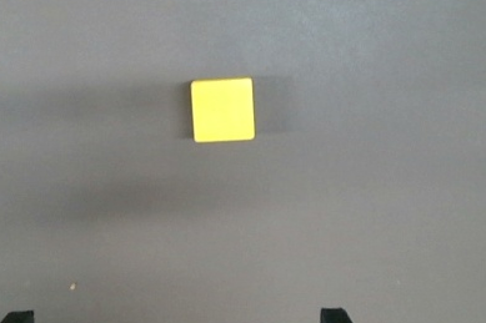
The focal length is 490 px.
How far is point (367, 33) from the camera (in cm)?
42.3
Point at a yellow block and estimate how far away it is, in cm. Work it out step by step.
Pixel: (223, 102)
Edges: (221, 78), (224, 139)
Apparent size = sqrt((224 - 221)^2 + (139 - 78)^2) = 61 px
Physical size ≈ 5.0 cm
Distance from the camera = focal length * physical size / apparent size = 490 * 5.0 / 61 = 40.2 cm
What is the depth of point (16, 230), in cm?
46.1
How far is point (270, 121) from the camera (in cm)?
43.9
